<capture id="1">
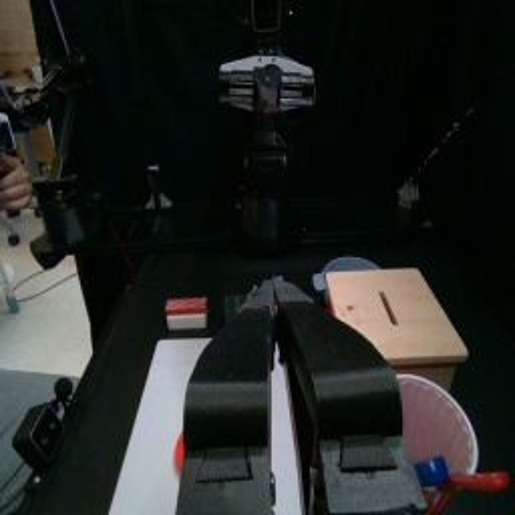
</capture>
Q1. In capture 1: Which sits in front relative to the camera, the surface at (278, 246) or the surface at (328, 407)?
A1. the surface at (328, 407)

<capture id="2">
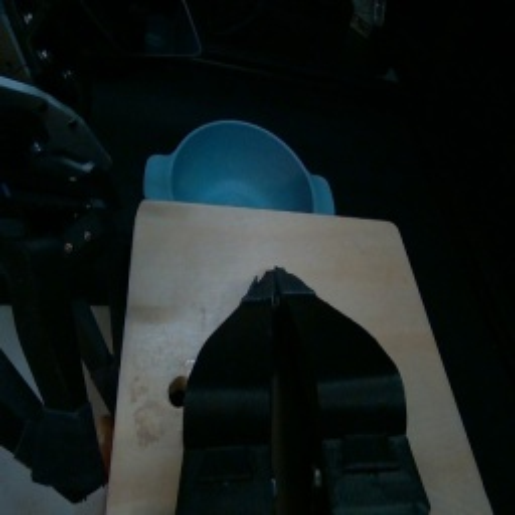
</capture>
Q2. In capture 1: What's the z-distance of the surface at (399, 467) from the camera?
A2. ~6.7 cm

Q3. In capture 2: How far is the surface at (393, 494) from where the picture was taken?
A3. ~6.4 cm

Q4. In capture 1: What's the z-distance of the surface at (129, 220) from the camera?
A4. ~89.1 cm

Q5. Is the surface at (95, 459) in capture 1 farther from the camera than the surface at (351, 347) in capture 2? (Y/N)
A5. Y

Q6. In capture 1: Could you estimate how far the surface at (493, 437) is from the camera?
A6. ~42.3 cm

